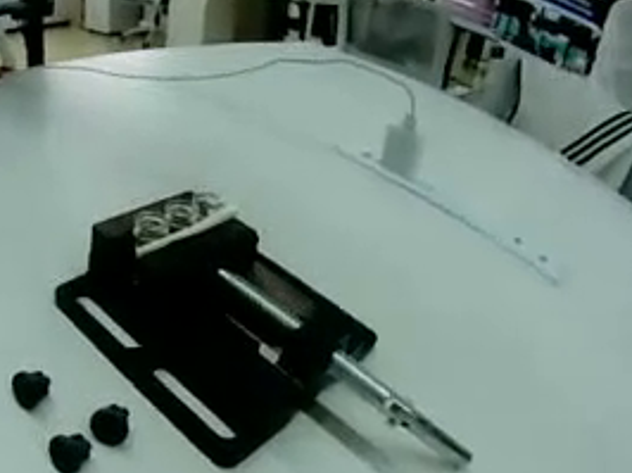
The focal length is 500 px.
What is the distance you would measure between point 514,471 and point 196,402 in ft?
0.621

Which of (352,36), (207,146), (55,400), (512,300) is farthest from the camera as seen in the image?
(352,36)

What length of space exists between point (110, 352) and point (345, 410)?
131mm

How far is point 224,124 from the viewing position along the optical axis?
0.574 metres

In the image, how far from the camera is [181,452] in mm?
211

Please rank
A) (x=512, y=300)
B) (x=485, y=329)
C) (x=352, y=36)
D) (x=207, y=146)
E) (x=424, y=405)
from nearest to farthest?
(x=424, y=405), (x=485, y=329), (x=512, y=300), (x=207, y=146), (x=352, y=36)

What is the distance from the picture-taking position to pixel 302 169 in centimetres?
51.4

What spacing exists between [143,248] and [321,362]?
111mm

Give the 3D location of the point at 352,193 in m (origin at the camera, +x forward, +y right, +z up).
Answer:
(0.496, 0.037, 0.042)

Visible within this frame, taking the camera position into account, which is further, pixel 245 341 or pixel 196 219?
pixel 196 219

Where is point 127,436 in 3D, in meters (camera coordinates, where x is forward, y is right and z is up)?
(0.208, -0.085, -0.093)

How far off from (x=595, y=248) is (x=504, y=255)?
216 millimetres

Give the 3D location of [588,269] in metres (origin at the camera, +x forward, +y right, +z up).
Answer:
(0.530, 0.324, -0.026)

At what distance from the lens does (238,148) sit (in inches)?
20.62

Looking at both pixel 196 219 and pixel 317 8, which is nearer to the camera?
pixel 196 219

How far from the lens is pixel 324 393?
0.881 feet

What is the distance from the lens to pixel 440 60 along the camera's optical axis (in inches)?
71.75

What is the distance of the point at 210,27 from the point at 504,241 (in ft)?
12.152

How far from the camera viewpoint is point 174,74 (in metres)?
0.725

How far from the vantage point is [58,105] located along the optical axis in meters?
0.531

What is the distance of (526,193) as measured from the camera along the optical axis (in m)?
0.670

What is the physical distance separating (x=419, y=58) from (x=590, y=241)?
142.4 centimetres

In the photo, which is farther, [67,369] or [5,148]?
[5,148]
